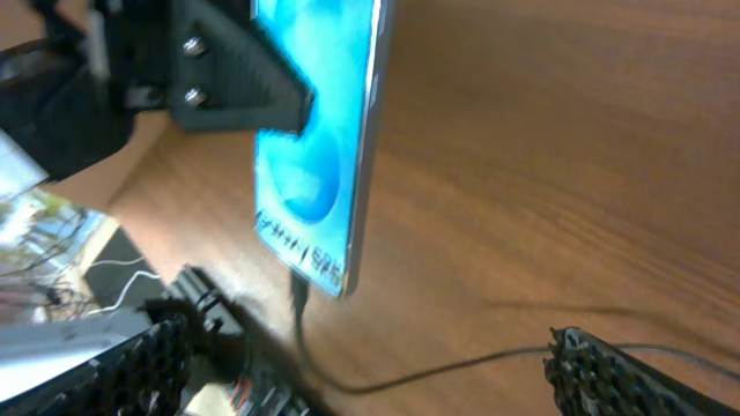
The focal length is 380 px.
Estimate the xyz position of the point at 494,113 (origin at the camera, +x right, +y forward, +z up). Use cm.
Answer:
(17.0, 50.0, 12.5)

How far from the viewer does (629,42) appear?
459 mm

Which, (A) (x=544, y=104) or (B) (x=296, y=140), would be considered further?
(A) (x=544, y=104)

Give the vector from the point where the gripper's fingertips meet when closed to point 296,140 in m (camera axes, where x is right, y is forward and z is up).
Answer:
(-0.028, 0.054, 0.061)

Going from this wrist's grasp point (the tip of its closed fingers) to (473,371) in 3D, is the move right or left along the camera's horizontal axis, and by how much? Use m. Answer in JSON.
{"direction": "right", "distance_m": 0.112}

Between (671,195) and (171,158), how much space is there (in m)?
0.84

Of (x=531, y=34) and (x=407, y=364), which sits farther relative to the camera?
(x=531, y=34)

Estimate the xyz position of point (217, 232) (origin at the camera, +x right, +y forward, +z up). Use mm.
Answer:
(-253, 638, -43)

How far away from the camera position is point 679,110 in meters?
0.40

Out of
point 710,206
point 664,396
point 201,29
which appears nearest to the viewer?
point 664,396

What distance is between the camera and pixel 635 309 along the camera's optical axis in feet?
1.15

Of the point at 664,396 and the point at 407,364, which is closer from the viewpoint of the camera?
the point at 664,396

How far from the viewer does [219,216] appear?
2.151 ft

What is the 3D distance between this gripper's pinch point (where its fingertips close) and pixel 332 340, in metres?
0.40

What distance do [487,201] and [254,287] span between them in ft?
1.16

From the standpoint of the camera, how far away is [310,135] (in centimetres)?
14.2

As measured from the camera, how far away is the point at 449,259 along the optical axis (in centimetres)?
44.8

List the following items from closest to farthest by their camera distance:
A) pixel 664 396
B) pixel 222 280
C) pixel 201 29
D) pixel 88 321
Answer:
pixel 664 396 → pixel 201 29 → pixel 88 321 → pixel 222 280

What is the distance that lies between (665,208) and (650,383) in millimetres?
399

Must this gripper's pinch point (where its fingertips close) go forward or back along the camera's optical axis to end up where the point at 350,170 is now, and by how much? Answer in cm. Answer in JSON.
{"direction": "forward", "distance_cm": 3.7}

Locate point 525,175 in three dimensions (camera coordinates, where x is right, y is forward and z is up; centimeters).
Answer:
(19.0, 44.9, 3.9)

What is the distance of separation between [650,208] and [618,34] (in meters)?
0.24

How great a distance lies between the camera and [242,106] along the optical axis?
15.0 cm

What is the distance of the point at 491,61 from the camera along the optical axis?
53.6 cm

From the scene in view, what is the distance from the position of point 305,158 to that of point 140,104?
96 millimetres

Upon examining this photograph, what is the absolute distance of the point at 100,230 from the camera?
228.7cm

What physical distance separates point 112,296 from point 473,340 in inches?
87.33
